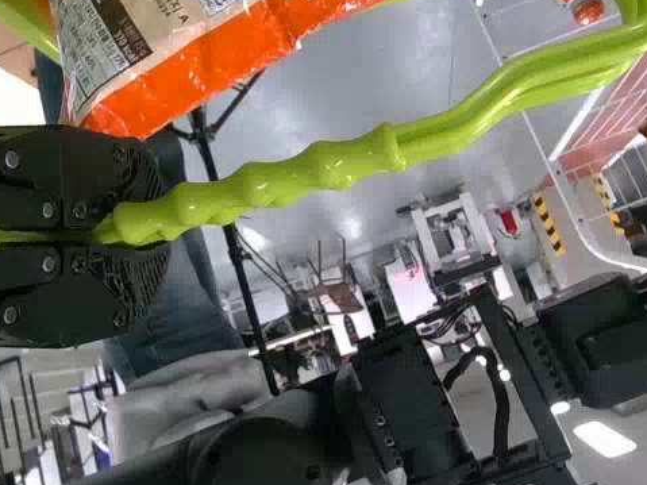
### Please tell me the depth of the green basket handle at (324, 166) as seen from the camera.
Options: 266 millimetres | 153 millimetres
153 millimetres

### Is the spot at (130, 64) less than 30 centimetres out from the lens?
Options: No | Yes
Yes

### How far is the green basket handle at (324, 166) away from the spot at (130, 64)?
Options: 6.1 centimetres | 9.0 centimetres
9.0 centimetres

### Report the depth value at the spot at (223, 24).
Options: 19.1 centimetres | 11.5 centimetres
19.1 centimetres

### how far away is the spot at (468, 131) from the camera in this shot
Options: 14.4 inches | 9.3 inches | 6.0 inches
6.0 inches

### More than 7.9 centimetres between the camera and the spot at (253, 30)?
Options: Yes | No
Yes

